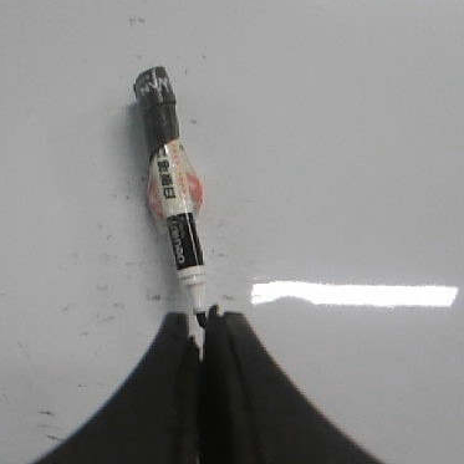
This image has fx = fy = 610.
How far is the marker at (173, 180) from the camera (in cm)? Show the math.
Real span ≈ 12.4 cm
Endpoints: (158, 68), (189, 301)
Span in pixels = √((189 - 158)² + (301 - 68)²) = 235 px
Distance from the camera = focal length · real span / span in pixels = 610 · 12.4 / 235 = 32.2 cm
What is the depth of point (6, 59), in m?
0.354
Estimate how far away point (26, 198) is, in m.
0.340
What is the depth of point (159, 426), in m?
0.078
